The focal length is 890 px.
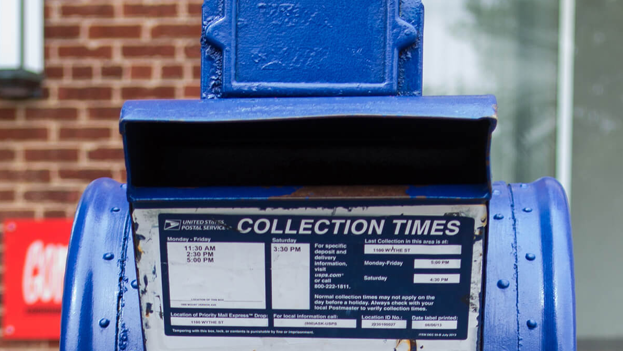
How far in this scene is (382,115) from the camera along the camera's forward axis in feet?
4.13

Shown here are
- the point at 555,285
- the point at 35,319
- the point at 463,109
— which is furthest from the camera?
the point at 35,319

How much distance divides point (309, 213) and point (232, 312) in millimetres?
195

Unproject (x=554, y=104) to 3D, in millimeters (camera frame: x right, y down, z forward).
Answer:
(1002, -291, 3686)

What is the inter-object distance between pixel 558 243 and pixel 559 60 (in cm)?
215

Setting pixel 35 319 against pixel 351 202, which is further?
pixel 35 319

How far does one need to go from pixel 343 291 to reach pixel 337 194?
0.15 m

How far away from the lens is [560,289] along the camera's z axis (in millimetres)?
1655

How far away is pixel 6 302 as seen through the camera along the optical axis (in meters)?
3.53

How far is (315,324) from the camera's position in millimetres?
1366

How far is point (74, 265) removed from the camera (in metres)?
1.71

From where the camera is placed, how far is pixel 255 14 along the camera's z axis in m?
1.73

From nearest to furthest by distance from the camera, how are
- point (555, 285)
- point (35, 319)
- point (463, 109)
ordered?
point (463, 109) → point (555, 285) → point (35, 319)

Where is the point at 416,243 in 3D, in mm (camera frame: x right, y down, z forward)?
(158, 103, 1336)

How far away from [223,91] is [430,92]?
2.06 metres

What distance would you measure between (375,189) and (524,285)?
49cm

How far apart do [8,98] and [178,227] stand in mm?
2523

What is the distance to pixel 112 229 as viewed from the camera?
1.75 m

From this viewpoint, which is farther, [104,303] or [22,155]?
[22,155]

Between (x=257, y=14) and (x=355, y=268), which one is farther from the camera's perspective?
(x=257, y=14)

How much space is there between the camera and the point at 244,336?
137 centimetres

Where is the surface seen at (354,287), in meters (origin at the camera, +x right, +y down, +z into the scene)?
(0.07, 0.17, 1.36)

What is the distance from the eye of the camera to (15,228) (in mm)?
3556
